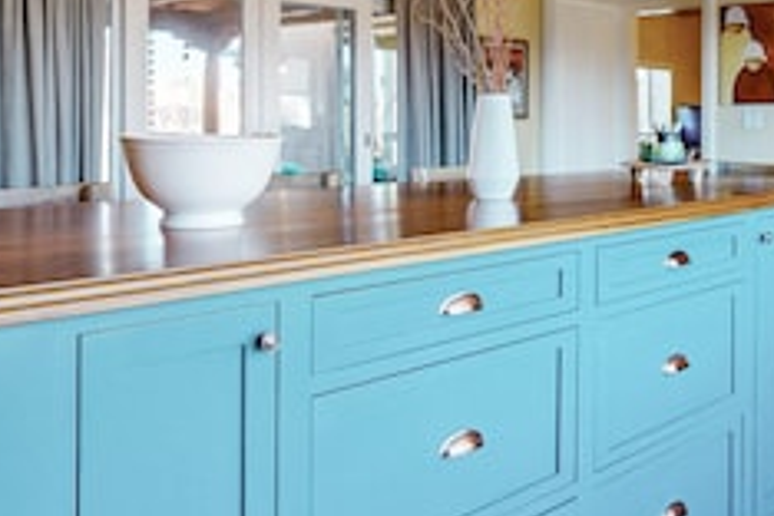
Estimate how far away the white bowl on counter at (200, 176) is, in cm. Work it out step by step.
Endpoints: (124, 161), (278, 161)
Physical size ≈ 24.9 cm
Apparent size = 278 - 124 = 154 px
Focal length ≈ 960 px
Distance = focal length * physical size / apparent size = 960 * 24.9 / 154 = 155.2 cm
